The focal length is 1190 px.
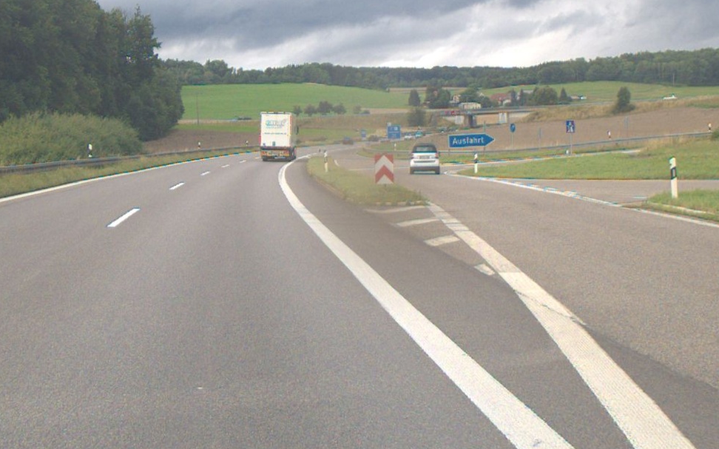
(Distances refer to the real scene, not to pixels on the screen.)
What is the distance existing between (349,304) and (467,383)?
3871mm

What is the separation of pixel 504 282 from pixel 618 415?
6.65 meters

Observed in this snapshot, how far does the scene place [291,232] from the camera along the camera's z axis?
69.2 ft

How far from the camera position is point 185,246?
59.2 feet

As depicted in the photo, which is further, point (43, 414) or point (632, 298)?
point (632, 298)

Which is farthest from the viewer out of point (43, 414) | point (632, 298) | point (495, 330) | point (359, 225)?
point (359, 225)

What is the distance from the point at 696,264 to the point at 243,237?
7.55 metres

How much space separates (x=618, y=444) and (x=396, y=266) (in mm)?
8903

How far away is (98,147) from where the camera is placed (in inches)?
2406

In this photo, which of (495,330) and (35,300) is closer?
(495,330)

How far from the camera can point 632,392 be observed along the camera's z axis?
7.85m

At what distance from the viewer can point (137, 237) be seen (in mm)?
19694

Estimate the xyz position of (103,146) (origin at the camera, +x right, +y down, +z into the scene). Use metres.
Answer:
(-13.33, -3.83, 61.40)

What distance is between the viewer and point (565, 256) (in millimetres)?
16836

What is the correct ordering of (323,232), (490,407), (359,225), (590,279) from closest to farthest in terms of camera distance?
(490,407), (590,279), (323,232), (359,225)

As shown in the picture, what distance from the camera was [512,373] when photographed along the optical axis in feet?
27.6

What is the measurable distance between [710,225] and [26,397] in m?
17.5

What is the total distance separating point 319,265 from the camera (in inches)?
616

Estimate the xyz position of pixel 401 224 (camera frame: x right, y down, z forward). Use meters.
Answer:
(0.79, 0.00, 23.39)

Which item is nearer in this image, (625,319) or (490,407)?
(490,407)

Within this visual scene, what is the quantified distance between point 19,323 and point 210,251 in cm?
736

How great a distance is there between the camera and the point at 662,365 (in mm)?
8819

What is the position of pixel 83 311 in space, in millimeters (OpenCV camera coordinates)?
(-2545, 776, 10915)
